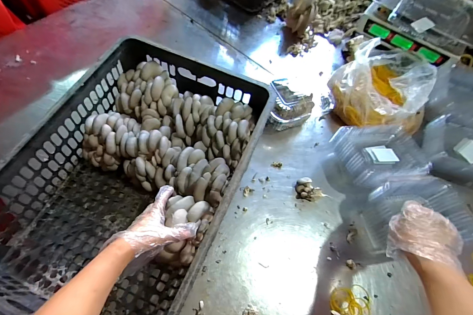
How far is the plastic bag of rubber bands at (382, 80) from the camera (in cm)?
71.6
